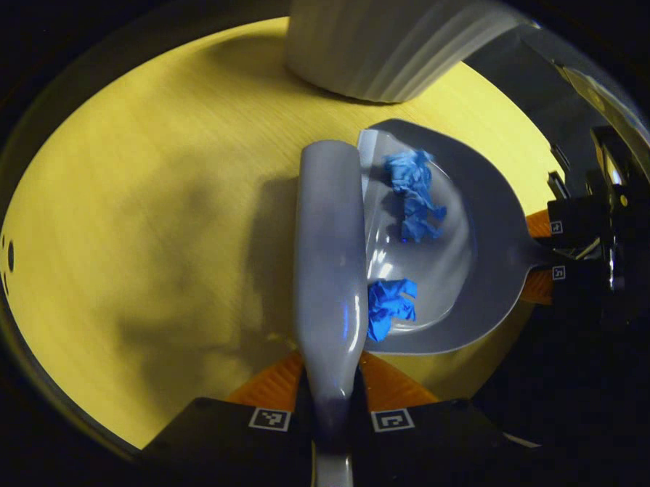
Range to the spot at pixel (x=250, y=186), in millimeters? 179mm
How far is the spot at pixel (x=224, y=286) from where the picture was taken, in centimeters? 16.5cm
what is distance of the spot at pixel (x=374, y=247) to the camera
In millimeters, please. 185mm
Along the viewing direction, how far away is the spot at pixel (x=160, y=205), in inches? 6.4in
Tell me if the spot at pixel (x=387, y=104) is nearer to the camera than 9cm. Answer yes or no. No
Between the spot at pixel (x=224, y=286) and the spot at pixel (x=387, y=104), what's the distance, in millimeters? 263mm
